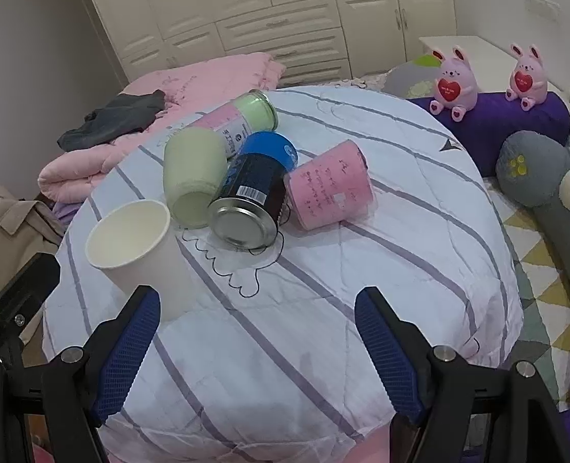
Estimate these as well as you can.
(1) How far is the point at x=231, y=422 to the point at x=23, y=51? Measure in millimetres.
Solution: 3298
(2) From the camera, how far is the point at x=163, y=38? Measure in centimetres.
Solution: 176.9
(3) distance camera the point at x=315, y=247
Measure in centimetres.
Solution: 27.5
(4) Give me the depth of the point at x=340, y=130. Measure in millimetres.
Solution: 404
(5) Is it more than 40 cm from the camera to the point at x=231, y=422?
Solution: no
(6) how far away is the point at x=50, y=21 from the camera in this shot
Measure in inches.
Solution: 78.5
